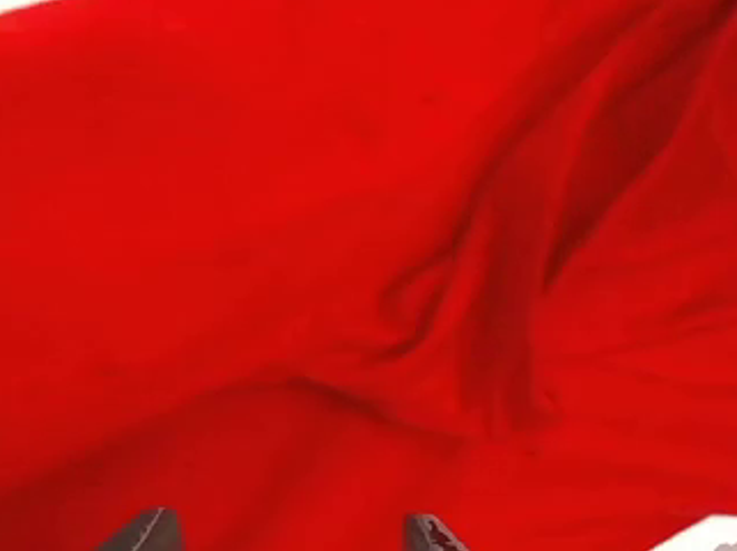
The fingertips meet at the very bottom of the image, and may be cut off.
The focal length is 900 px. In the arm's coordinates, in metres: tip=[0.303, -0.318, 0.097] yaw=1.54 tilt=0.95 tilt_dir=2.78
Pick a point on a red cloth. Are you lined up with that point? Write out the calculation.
Red cloth: at (315, 237)
Going straight down, the gripper lands at: (164, 493)
Offset right in the image ≈ 0.039 m
Offset up in the image ≈ 0.066 m
Image right, in the arm's axes = (cos(yaw), sin(yaw)) = (cos(1.54), sin(1.54)) = (0.031, 1.000)
Image up, in the arm's axes = (-sin(yaw), cos(yaw)) = (-1.000, 0.031)
Move = offset right × image right + offset up × image up = 0.039 × (0.031, 1.000) + 0.066 × (-1.000, 0.031) = (-0.065, 0.041) m
New position = tip + move = (0.303, -0.318) + (-0.065, 0.041) = (0.238, -0.277) m
Length of the move = √((-0.065)² + 0.041²) = 0.077 m
Lined up (within 0.02 m)? 0.077 ≥ 0.02, so no
